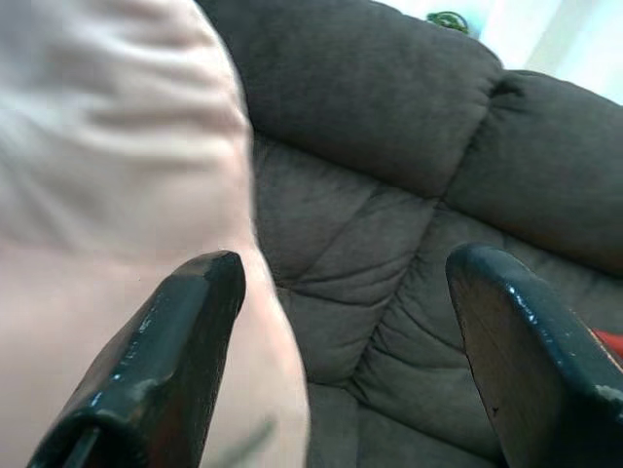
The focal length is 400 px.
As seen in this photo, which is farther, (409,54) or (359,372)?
(359,372)

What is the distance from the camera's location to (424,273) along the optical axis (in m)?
0.563

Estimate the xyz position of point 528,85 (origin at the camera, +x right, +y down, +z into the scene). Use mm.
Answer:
(288, -182, 517)

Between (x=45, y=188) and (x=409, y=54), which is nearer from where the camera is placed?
(x=45, y=188)

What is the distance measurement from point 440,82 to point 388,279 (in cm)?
27.4

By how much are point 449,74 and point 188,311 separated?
51.8 centimetres

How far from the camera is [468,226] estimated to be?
0.556m

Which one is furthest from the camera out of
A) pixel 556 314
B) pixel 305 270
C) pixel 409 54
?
pixel 305 270

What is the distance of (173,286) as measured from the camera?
73 mm

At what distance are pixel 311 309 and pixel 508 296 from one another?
510 millimetres

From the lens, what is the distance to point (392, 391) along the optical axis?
22.87 inches

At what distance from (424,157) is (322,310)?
0.257 m

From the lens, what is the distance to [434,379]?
56.7 cm

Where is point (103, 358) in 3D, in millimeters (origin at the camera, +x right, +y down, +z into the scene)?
(-33, 21, 61)

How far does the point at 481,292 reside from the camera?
0.081 meters

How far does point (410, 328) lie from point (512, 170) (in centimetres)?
25.9

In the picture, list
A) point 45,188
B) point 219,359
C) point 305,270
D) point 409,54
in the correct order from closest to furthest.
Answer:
point 219,359, point 45,188, point 409,54, point 305,270

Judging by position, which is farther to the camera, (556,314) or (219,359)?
(219,359)

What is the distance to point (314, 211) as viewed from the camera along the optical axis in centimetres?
54.6

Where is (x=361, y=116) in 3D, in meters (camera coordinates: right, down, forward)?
(0.065, -0.137, 0.504)

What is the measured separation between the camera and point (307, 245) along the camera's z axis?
0.549 metres

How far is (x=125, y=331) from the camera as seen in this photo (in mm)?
65

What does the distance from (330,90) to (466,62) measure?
18.2cm
